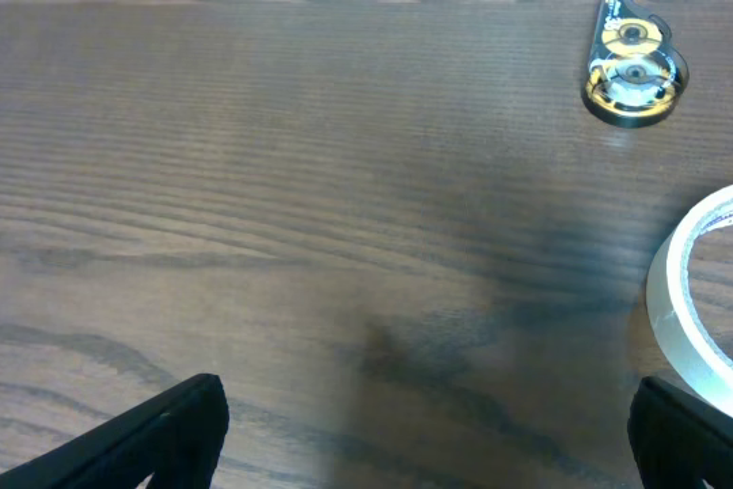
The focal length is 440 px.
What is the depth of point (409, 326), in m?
0.19
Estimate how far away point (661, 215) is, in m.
0.19
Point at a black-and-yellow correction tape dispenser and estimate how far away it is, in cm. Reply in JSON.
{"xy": [640, 74], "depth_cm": 21.2}
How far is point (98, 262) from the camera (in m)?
0.22
